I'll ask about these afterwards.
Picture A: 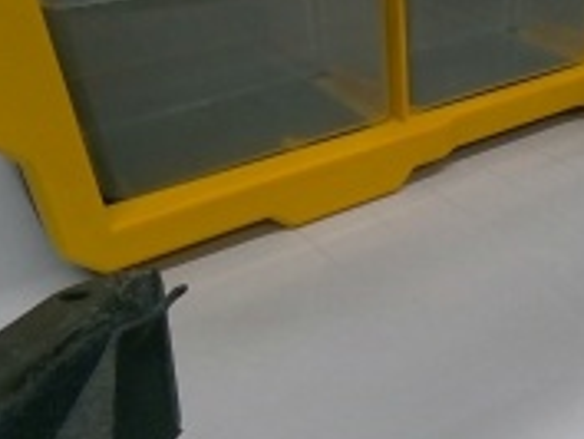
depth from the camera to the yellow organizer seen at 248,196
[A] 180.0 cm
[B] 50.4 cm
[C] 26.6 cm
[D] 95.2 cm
C
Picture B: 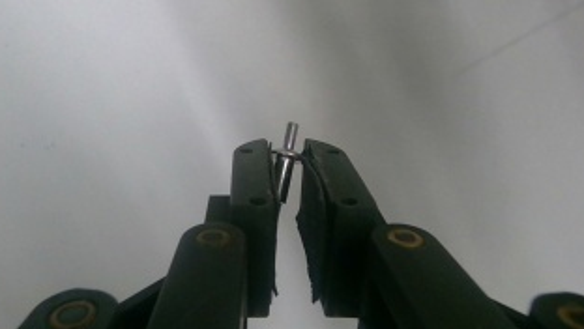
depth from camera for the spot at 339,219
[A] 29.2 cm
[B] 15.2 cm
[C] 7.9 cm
C
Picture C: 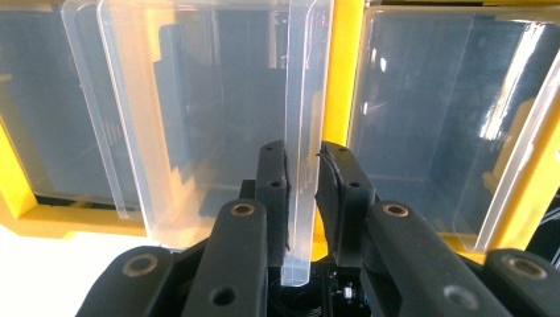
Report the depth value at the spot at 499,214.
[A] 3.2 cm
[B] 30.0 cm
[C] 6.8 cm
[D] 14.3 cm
D
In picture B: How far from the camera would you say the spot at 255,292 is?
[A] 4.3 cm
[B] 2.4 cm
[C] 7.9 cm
C
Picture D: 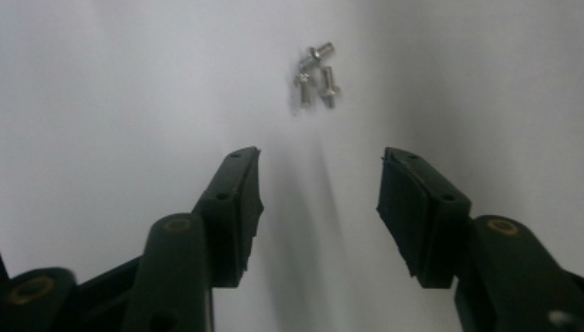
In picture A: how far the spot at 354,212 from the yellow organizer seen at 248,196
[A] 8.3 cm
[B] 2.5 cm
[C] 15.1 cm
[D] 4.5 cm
D
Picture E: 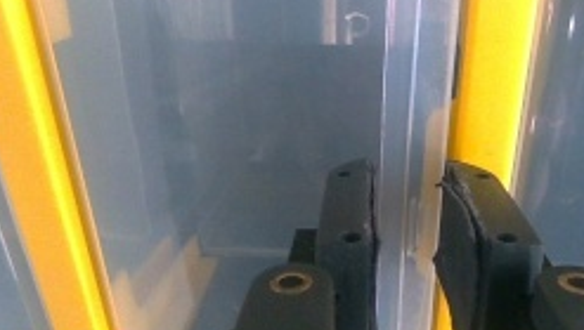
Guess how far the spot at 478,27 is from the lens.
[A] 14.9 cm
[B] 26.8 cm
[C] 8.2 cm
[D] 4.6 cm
C
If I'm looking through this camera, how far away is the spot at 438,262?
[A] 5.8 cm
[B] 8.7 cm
B
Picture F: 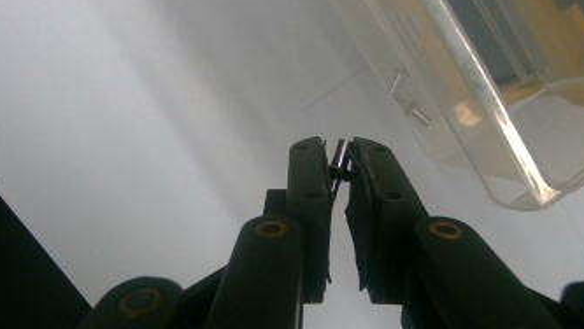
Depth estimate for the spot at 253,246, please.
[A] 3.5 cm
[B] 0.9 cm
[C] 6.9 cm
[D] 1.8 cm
C
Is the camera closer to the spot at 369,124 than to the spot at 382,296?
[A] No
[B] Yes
A
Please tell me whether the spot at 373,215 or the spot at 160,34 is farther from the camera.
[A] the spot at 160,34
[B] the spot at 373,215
A
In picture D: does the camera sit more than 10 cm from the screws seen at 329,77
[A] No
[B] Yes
B
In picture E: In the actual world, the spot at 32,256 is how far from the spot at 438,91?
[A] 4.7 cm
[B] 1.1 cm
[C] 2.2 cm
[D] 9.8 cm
D
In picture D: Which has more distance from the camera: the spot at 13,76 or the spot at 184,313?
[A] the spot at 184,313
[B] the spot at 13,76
B
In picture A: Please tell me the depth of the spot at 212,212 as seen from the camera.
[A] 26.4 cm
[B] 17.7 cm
A
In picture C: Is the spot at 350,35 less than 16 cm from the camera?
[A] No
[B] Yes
B
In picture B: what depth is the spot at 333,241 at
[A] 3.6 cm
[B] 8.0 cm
B
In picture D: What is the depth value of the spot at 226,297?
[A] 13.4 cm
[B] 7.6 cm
A
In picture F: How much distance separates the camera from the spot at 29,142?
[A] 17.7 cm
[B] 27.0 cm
B
